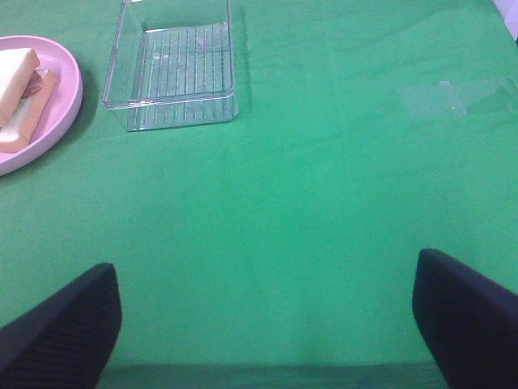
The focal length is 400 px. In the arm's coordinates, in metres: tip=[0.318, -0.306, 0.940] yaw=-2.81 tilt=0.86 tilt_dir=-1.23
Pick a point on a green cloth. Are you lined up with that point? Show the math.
Green cloth: pixel (263, 234)
Where the gripper would land if lowered straight down: (255, 354)
Error right in the image ~ 0.006 m
Error up in the image ~ 0.098 m
Image right, in the arm's axes = (cos(yaw), sin(yaw)) = (cos(-2.81), sin(-2.81)) = (-0.946, -0.326)
Image up, in the arm's axes = (-sin(yaw), cos(yaw)) = (0.326, -0.946)
Move = error right * image right + error up * image up = 0.006 * (-0.946, -0.326) + 0.098 * (0.326, -0.946) = (0.026, -0.095) m
Goal = tip + move = (0.318, -0.306) + (0.026, -0.095) = (0.344, -0.401) m
Length of the move = sqrt(0.026**2 + (-0.095)**2) = 0.098 m
Lined up (within 0.02 m)? 0.098 >= 0.02, so no
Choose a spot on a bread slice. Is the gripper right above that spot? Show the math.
Bread slice: pixel (14, 134)
Where the gripper would land if lowered straight down: (255, 354)
Error right in the image ~ -0.245 m
Error up in the image ~ 0.210 m
Image right, in the arm's axes = (cos(yaw), sin(yaw)) = (cos(-2.81), sin(-2.81)) = (-0.946, -0.326)
Image up, in the arm's axes = (-sin(yaw), cos(yaw)) = (0.326, -0.946)
Move = error right * image right + error up * image up = -0.245 * (-0.946, -0.326) + 0.210 * (0.326, -0.946) = (0.300, -0.119) m
Goal = tip + move = (0.318, -0.306) + (0.300, -0.119) = (0.618, -0.425) m
Length of the move = sqrt(0.300**2 + (-0.119)**2) = 0.323 m
Lined up (within 0.02 m)? 0.323 >= 0.02, so no
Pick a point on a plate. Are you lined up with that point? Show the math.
Plate: pixel (61, 109)
Where the gripper would land if lowered straight down: (255, 354)
Error right in the image ~ -0.217 m
Error up in the image ~ 0.259 m
Image right, in the arm's axes = (cos(yaw), sin(yaw)) = (cos(-2.81), sin(-2.81)) = (-0.946, -0.326)
Image up, in the arm's axes = (-sin(yaw), cos(yaw)) = (0.326, -0.946)
Move = error right * image right + error up * image up = -0.217 * (-0.946, -0.326) + 0.259 * (0.326, -0.946) = (0.290, -0.174) m
Goal = tip + move = (0.318, -0.306) + (0.290, -0.174) = (0.608, -0.480) m
Length of the move = sqrt(0.290**2 + (-0.174)**2) = 0.338 m
Lined up (within 0.02 m)? 0.338 >= 0.02, so no
